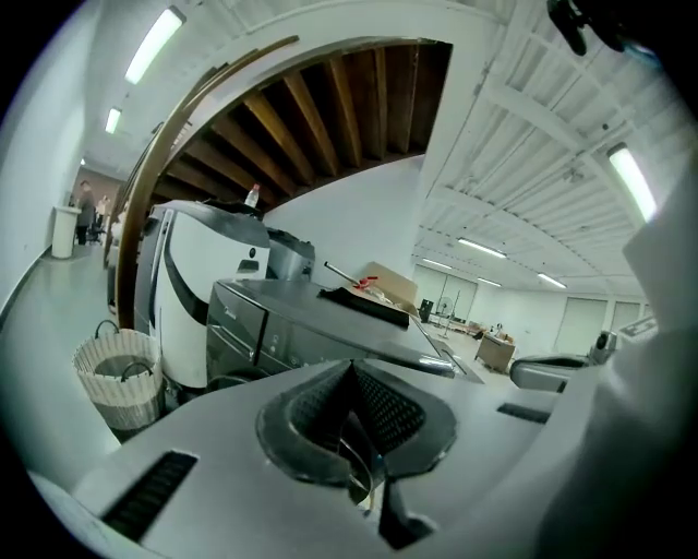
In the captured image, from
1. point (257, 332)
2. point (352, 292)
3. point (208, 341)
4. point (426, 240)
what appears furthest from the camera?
point (426, 240)

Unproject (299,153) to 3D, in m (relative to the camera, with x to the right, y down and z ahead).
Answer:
(-0.468, -1.150, 1.260)

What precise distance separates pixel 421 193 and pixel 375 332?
2.10 m

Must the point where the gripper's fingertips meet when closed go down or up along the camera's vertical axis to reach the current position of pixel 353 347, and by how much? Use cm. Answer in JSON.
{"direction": "down", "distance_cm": 6.7}

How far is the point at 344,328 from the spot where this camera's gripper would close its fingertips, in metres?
0.24

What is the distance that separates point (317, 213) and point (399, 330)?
1.64 meters

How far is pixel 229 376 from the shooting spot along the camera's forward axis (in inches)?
12.75

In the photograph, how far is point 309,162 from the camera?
1.45m

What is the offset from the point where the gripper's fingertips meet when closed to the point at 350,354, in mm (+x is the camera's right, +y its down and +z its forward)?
(-8, 79, 164)

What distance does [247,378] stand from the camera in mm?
312

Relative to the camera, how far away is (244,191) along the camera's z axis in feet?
4.82

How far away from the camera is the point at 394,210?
5.489 ft

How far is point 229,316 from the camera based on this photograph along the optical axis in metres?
0.33

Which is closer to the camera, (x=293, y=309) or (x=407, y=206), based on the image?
(x=293, y=309)

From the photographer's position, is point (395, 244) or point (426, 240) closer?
point (395, 244)

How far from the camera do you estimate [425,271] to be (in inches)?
238.59

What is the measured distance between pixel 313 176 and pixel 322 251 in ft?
2.83

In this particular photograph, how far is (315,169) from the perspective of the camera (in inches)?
62.42

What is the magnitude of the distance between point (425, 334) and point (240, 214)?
904 mm

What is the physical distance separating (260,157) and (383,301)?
5.046ft

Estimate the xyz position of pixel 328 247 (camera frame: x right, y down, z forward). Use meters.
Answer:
(-0.234, -0.340, 1.746)

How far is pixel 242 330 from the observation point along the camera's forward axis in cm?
31.5

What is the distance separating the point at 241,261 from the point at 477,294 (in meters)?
7.09

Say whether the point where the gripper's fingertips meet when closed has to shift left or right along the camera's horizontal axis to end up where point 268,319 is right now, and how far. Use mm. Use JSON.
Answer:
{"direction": "left", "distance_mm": 173}

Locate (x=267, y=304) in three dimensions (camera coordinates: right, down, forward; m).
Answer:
(-0.180, 0.055, 0.334)

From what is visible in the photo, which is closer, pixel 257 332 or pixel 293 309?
pixel 257 332

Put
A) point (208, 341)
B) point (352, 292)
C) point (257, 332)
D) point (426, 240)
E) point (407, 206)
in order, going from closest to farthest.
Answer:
point (257, 332)
point (208, 341)
point (352, 292)
point (407, 206)
point (426, 240)
